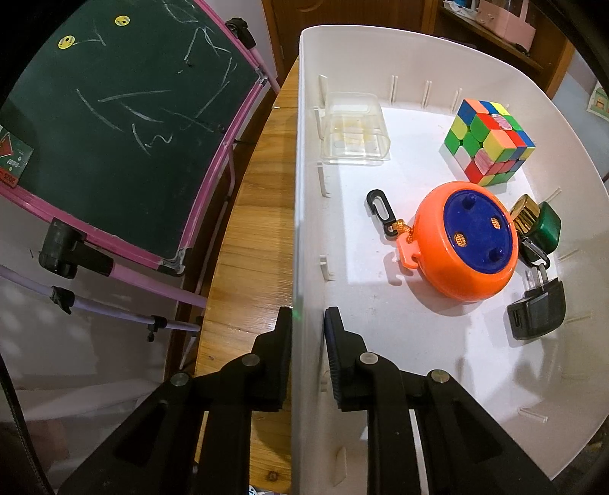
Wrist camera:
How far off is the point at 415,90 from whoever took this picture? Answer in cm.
17.3 cm

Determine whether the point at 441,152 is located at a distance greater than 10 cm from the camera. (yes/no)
yes

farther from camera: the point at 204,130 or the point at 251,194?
the point at 204,130

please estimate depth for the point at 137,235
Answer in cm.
25.2 cm

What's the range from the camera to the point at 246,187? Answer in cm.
17.5 cm

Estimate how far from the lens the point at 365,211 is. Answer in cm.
15.7 cm

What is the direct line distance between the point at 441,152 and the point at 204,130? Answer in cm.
35.7 cm

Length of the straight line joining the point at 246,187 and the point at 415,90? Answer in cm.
19.4 cm

